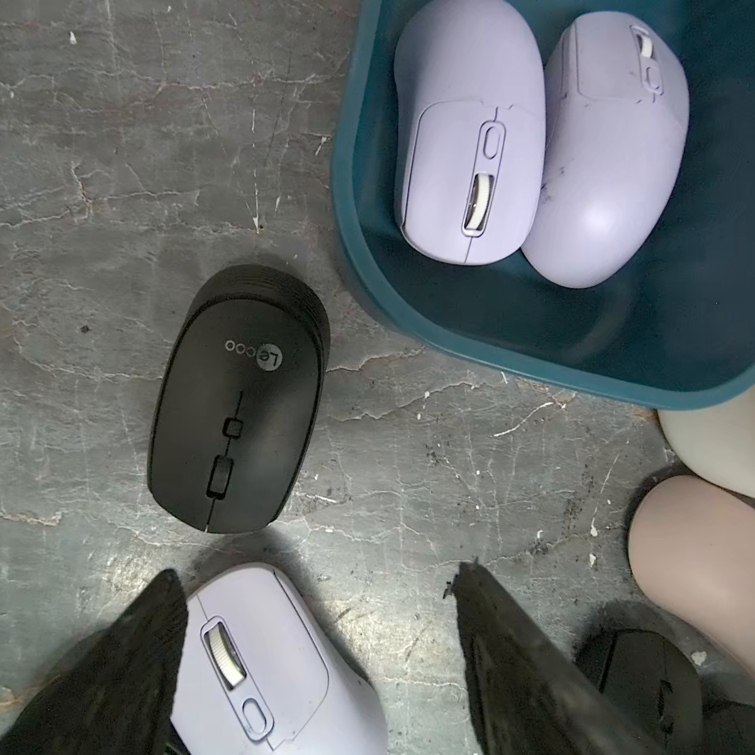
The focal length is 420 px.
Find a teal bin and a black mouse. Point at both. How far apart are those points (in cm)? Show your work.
Teal bin: at (673, 336), depth ≈ 16.9 cm
Black mouse: at (237, 407), depth ≈ 15.2 cm
Offset in the image plane ≈ 17.3 cm
Depth offset = 16.9 - 15.2 = 1.7 cm
Total distance = √(offset in the image plane² + depth offset²) = √(17.3² + 1.7²) = 17.4 cm
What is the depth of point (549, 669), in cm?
6.4
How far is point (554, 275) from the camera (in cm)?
18.9
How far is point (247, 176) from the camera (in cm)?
18.3
